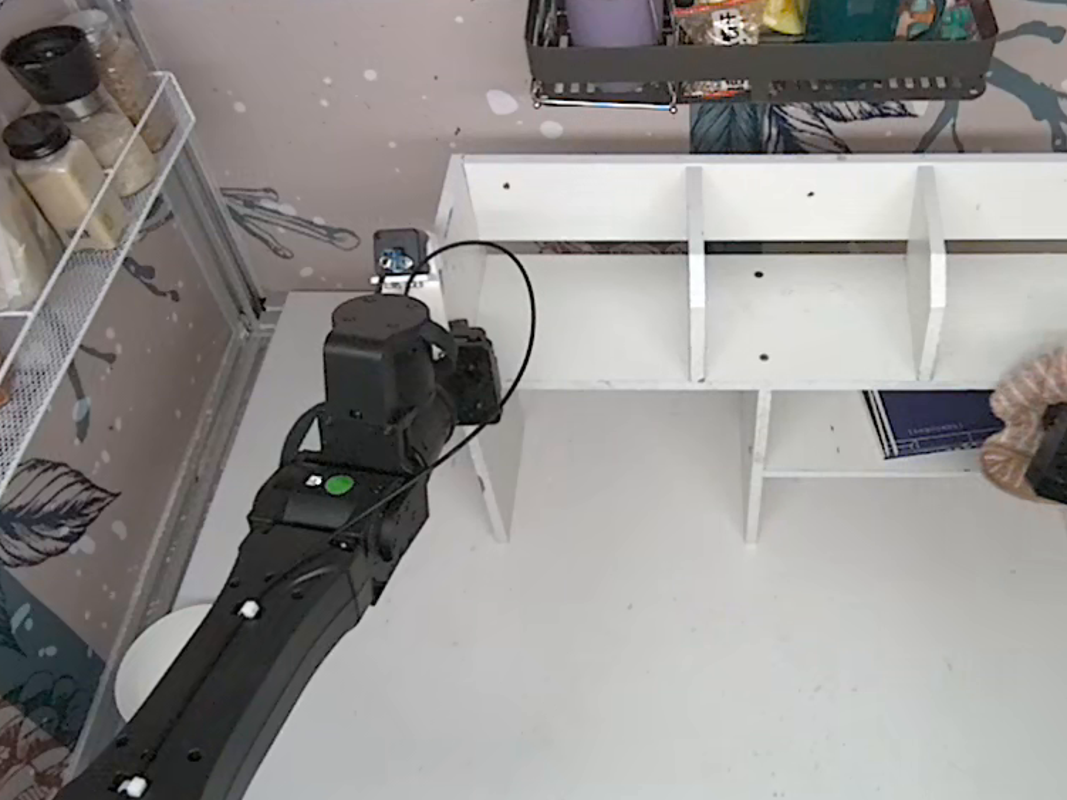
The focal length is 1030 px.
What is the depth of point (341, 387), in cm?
59.9
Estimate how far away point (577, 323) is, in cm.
86.9
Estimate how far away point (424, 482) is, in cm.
61.7
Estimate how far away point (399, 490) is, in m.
0.591
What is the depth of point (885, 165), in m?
0.834
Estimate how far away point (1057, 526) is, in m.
1.031
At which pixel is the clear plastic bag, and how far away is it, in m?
(10, 270), 0.714 m
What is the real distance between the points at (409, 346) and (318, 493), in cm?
9.9
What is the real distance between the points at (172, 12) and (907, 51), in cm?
70.2
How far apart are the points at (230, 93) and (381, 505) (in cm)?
69.1
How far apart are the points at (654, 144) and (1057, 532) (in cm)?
59.6
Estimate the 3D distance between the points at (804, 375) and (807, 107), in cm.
41.9
